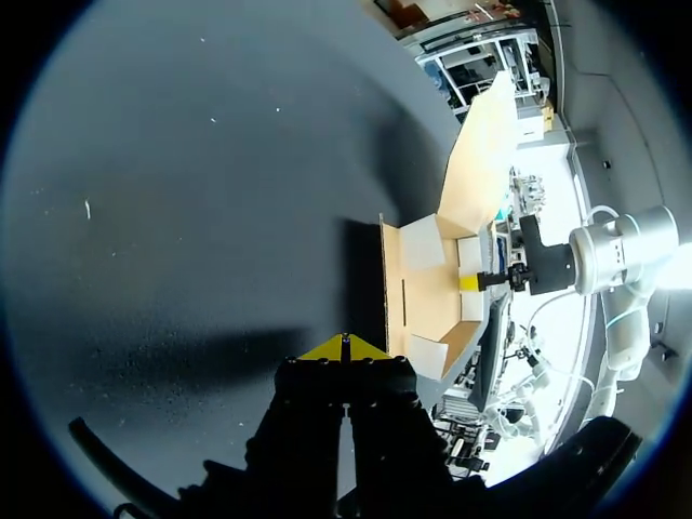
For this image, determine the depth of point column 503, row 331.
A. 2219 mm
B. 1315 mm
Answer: B
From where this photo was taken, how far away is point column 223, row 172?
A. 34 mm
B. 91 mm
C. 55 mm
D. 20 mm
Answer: B
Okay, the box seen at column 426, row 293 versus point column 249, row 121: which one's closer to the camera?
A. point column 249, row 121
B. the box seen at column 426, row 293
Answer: A
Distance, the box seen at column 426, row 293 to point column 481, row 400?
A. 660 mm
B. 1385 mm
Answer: B
